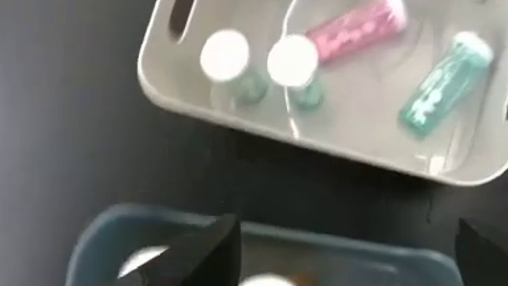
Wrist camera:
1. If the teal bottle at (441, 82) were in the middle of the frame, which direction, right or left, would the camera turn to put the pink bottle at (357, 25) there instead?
Left.
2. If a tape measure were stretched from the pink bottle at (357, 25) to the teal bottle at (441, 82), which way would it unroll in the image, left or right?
Right.
